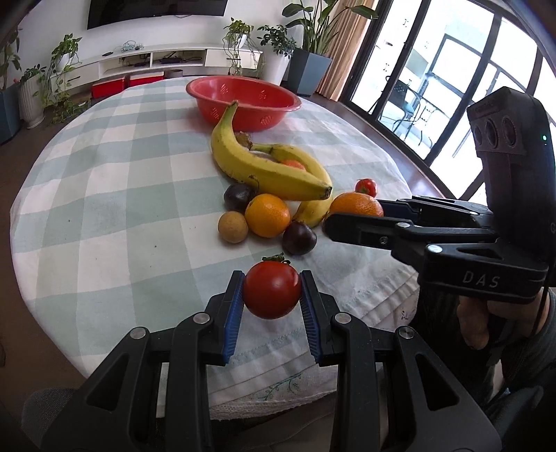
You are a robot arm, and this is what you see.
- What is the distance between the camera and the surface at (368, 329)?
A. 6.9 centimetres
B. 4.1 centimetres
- A
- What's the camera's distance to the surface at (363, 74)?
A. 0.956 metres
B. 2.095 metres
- B
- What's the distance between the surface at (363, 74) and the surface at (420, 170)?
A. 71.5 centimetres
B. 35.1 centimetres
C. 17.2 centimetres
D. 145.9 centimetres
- D
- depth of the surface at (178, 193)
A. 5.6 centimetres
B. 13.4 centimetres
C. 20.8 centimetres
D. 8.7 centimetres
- C
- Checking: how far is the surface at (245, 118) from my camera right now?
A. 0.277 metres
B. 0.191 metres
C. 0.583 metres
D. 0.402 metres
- A
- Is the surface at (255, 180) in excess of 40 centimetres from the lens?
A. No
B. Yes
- A
